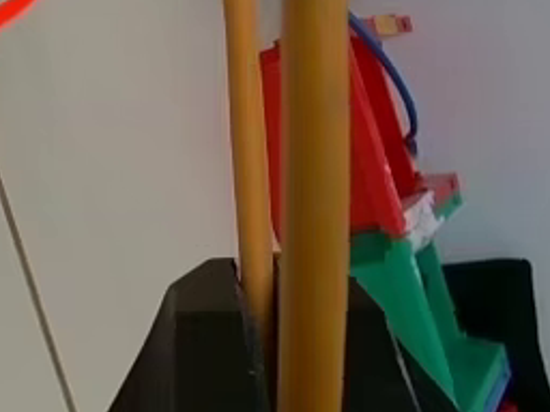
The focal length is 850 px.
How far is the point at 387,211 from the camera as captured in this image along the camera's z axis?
1.570 ft

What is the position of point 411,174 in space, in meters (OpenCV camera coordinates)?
(0.089, -0.020, 0.572)

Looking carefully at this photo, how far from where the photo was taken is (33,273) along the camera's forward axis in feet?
1.01

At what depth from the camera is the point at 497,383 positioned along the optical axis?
0.58 metres

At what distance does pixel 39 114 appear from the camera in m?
0.33

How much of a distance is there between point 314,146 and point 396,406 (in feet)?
0.08

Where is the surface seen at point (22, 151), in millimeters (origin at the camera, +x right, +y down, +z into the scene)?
(-96, -21, 315)

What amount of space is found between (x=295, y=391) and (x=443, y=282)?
22.89 inches

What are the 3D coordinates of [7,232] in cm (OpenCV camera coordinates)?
(-9.6, 1.0, 29.8)

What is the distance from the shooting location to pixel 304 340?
0.06 m

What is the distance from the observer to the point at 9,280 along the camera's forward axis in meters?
0.29

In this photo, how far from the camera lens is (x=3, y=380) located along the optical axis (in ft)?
0.92

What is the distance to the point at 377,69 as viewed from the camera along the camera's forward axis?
20.57 inches

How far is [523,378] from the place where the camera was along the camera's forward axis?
642 mm
